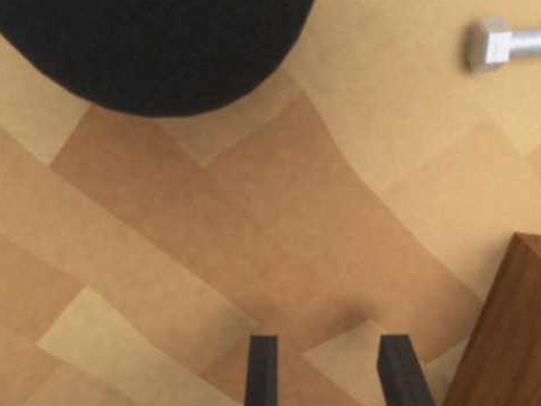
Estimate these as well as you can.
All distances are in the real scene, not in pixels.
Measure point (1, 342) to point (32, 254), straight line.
3.0 cm

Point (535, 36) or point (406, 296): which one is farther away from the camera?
point (406, 296)

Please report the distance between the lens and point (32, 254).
10.1 cm

